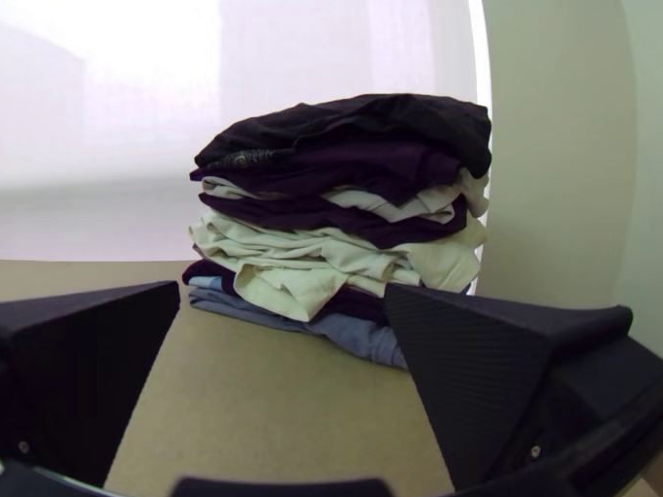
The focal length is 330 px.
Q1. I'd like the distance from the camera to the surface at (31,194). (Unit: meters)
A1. 0.470 m

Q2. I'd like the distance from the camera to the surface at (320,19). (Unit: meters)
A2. 0.519 m

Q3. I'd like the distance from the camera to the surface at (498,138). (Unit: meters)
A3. 0.625 m

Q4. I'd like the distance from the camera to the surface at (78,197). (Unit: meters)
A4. 0.504 m

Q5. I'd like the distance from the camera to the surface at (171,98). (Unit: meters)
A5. 0.500 m

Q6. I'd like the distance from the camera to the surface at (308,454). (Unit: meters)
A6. 0.203 m

